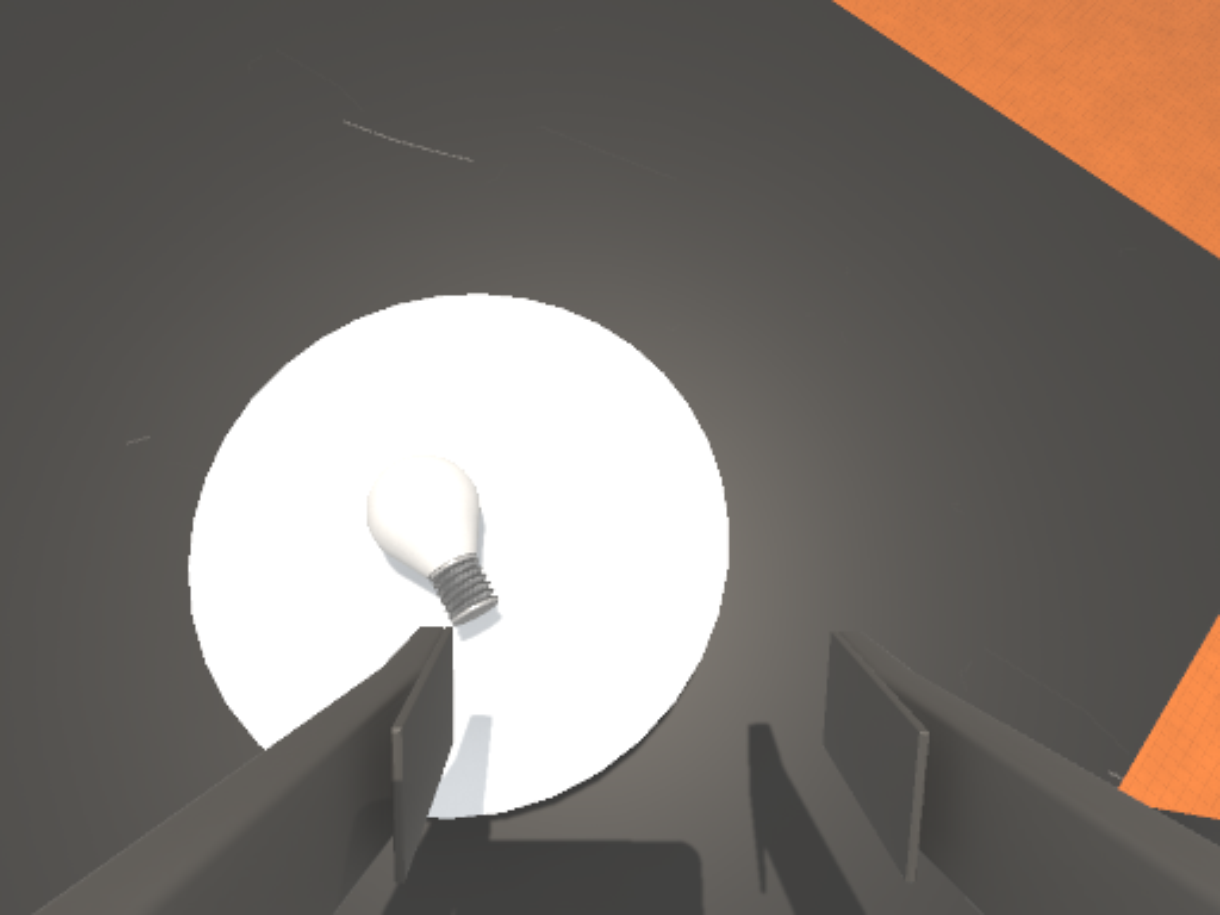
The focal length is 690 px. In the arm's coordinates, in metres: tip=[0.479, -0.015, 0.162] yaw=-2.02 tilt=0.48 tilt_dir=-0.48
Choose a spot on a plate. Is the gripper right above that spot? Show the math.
Plate: pixel (556, 539)
Spot straight below the gripper: (617, 692)
Gap right in the picture ~ -0.017 m
Gap up in the picture ~ 0.043 m
Picture right, in the arm's axes = (cos(yaw), sin(yaw)) = (cos(-2.02), sin(-2.02)) = (-0.434, -0.901)
Picture up, in the arm's axes = (-sin(yaw), cos(yaw)) = (0.901, -0.434)
Move = gap right * picture right + gap up * picture up = -0.017 * (-0.434, -0.901) + 0.043 * (0.901, -0.434) = (0.046, -0.003) m
Goal = tip + move = (0.479, -0.015) + (0.046, -0.003) = (0.525, -0.018) m
Distance to move = sqrt(0.046**2 + (-0.003)**2) = 0.046 m
Lined up (within 0.02 m)? 0.046 >= 0.02, so no
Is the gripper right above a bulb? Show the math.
Bulb: pixel (432, 530)
Spot straight below the gripper: (617, 692)
Gap right in the picture ~ -0.047 m
Gap up in the picture ~ 0.038 m
Picture right, in the arm's axes = (cos(yaw), sin(yaw)) = (cos(-2.02), sin(-2.02)) = (-0.434, -0.901)
Picture up, in the arm's axes = (-sin(yaw), cos(yaw)) = (0.901, -0.434)
Move = gap right * picture right + gap up * picture up = -0.047 * (-0.434, -0.901) + 0.038 * (0.901, -0.434) = (0.055, 0.026) m
Goal = tip + move = (0.479, -0.015) + (0.055, 0.026) = (0.534, 0.011) m
Distance to move = sqrt(0.055**2 + 0.026**2) = 0.061 m
Lined up (within 0.02 m)? 0.061 >= 0.02, so no
